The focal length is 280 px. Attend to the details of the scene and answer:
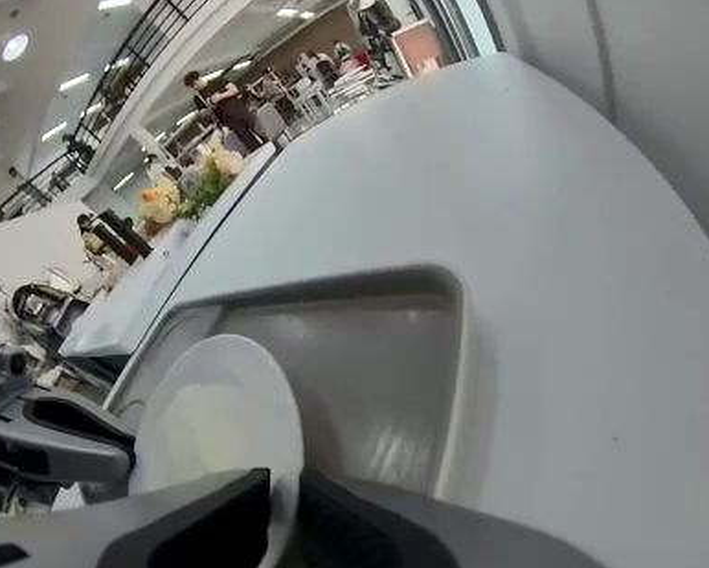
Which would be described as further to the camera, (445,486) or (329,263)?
(329,263)

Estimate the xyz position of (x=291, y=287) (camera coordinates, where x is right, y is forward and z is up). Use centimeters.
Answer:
(-4.6, 20.2, -0.2)

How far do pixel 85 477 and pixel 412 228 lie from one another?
0.972 feet

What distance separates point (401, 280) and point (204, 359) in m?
0.13

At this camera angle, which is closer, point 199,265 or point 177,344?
point 177,344

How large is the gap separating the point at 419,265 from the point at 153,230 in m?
0.94

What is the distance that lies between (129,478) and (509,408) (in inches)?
9.19

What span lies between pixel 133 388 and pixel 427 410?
0.29m

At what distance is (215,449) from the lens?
12.4cm

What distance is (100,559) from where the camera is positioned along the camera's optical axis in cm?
2.1

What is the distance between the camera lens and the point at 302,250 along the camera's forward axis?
0.28m

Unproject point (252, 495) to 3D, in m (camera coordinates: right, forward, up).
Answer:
(-0.032, 0.073, -0.073)

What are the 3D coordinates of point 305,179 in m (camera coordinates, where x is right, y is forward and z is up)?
(-0.076, 0.462, 0.179)

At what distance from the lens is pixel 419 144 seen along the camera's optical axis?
351 mm

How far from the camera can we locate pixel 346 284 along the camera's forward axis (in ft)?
0.59

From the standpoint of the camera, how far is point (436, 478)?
0.292ft

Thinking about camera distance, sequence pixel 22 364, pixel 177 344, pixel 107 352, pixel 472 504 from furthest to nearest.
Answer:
1. pixel 107 352
2. pixel 177 344
3. pixel 22 364
4. pixel 472 504

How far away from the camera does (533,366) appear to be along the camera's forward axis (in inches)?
4.41

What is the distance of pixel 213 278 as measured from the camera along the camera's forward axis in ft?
1.16

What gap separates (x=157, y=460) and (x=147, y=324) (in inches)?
12.77

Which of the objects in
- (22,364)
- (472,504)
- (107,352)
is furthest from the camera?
(107,352)

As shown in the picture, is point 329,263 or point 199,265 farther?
point 199,265

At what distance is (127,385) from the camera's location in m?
0.23
